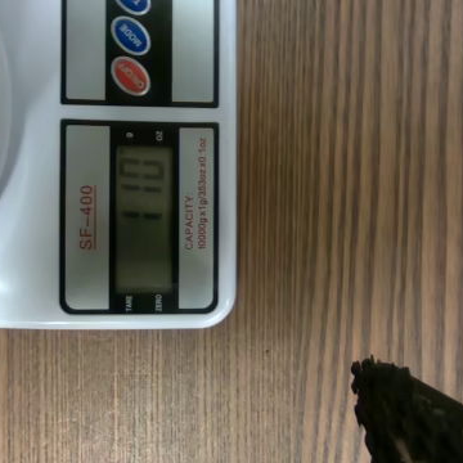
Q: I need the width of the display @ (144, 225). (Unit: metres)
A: 0.020 metres
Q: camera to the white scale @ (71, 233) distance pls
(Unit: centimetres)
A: 14.6 centimetres
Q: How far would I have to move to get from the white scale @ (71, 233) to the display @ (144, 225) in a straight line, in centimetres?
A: 2.6 centimetres
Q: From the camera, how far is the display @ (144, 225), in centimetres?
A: 14.7 centimetres
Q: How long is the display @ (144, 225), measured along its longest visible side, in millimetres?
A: 51 millimetres
